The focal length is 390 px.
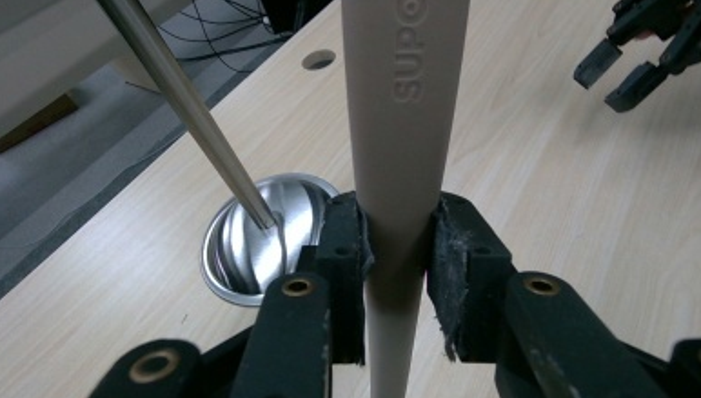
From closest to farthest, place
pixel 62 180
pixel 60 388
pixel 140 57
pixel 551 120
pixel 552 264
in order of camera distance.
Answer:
1. pixel 140 57
2. pixel 552 264
3. pixel 60 388
4. pixel 551 120
5. pixel 62 180

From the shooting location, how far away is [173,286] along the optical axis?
1.199 ft

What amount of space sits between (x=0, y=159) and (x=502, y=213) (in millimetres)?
2233

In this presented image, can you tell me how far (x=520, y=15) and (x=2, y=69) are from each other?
144.8cm

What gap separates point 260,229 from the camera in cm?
36.0

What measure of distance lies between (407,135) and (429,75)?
0.041 feet

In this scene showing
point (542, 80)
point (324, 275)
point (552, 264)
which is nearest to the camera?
point (324, 275)

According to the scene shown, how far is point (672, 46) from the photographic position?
0.28 meters

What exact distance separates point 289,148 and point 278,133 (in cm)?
3.3

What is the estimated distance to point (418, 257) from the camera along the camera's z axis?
9.8cm

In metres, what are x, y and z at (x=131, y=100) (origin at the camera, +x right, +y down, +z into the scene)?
(-1.031, -0.463, 1.868)

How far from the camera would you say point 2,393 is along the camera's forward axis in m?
0.34

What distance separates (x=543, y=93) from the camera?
421 millimetres

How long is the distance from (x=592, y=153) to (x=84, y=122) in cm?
210.1

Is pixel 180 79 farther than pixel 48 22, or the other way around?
pixel 48 22

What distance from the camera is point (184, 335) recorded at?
0.33 metres

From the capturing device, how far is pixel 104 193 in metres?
1.48

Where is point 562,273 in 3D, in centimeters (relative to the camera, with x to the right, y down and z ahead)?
(16.0, 5.6, 29.1)

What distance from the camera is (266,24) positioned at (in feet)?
6.54

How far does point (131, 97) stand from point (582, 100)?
2.01m

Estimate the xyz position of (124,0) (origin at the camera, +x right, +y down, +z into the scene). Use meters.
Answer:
(-0.107, -0.094, 0.188)

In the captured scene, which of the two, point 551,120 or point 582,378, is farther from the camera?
point 551,120

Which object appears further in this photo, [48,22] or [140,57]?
[48,22]
